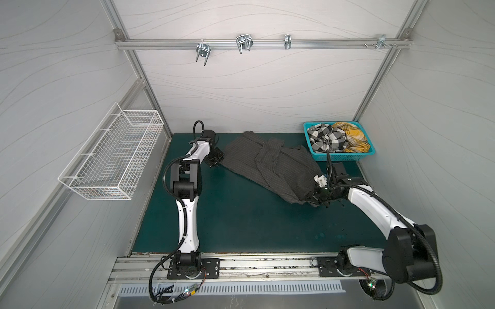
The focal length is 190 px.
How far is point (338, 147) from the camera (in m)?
1.067
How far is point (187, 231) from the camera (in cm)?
63.8
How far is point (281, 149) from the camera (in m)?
1.120
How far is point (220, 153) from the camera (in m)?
1.002
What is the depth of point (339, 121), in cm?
117.3
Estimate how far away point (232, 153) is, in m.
1.143
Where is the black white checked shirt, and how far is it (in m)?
(324, 138), 1.117 m
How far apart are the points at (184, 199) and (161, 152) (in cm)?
67.7
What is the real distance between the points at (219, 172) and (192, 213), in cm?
46.2
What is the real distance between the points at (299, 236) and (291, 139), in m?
0.625
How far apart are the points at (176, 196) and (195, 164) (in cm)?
12.4
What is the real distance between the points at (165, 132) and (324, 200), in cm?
103.4
